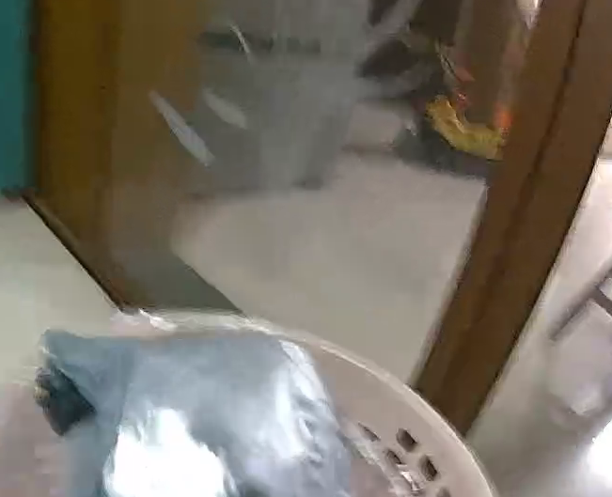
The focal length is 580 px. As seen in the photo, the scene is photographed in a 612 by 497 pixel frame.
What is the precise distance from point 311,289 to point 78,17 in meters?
0.86

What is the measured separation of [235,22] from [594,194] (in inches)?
21.26

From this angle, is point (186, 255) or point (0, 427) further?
point (186, 255)

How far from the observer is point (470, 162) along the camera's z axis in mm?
558

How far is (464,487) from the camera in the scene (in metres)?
0.29

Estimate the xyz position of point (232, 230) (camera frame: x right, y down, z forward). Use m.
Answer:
(-0.110, -0.028, 0.877)

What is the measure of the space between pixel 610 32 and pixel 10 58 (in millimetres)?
1365

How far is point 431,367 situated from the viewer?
0.61 meters

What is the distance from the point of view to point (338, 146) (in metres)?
0.69

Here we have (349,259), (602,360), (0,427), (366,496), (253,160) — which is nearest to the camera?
(0,427)

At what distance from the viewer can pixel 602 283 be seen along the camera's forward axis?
49.4cm

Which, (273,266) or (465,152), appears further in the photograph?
(273,266)

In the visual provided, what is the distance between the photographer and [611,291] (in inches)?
19.36

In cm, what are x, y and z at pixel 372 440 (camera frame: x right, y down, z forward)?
(4.5, 11.9, 35.1)

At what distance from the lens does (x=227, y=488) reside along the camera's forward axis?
0.296 feet

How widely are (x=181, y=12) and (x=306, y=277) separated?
48.1cm

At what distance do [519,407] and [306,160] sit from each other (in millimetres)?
388

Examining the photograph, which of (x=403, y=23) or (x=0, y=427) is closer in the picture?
(x=0, y=427)

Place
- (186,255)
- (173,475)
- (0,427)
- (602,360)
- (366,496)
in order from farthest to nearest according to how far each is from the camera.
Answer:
(186,255)
(602,360)
(366,496)
(0,427)
(173,475)

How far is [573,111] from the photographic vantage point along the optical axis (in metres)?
0.46

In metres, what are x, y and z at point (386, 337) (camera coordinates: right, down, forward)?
(0.096, 0.101, 0.669)

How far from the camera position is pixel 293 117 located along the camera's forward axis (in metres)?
0.74

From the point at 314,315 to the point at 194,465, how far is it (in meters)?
0.67
